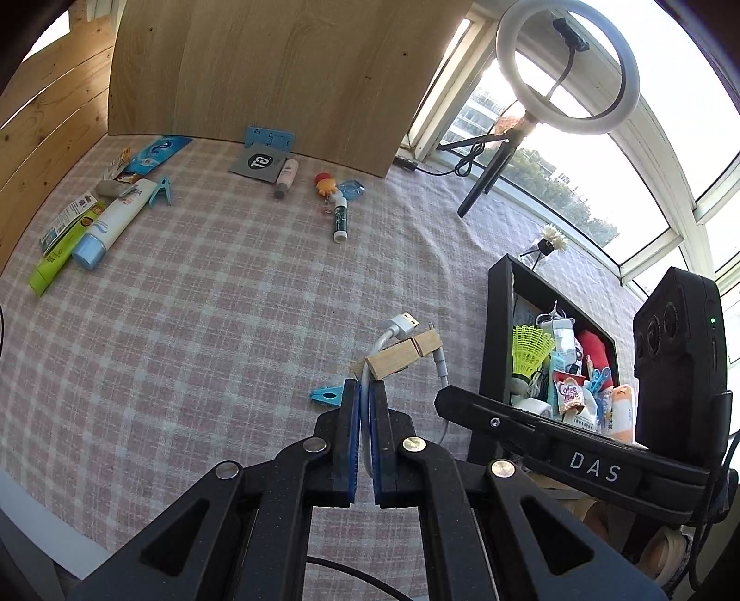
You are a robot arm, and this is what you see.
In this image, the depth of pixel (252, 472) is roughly 7 centimetres.
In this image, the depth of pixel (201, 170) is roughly 31 centimetres.
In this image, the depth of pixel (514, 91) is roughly 28 centimetres.
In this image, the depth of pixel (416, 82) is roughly 29 centimetres.
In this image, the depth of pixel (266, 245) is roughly 30 centimetres.
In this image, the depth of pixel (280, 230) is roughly 31 centimetres.
